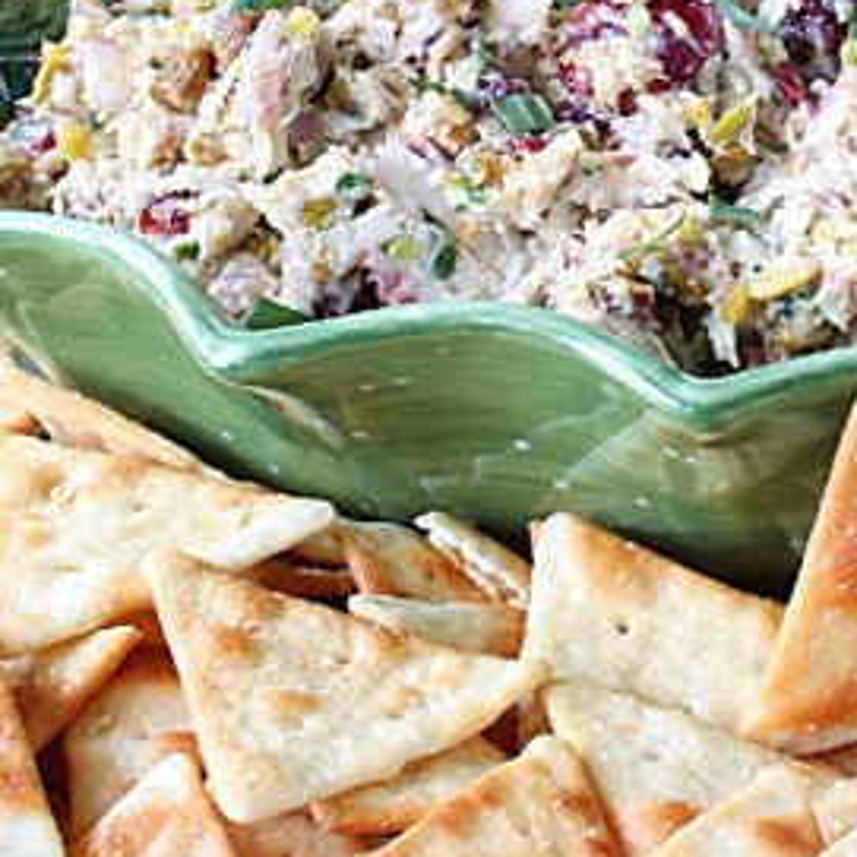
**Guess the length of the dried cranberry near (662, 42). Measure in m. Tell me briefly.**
Approximately 0.021 m.

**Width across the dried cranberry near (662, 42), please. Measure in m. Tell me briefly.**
roughly 0.011 m

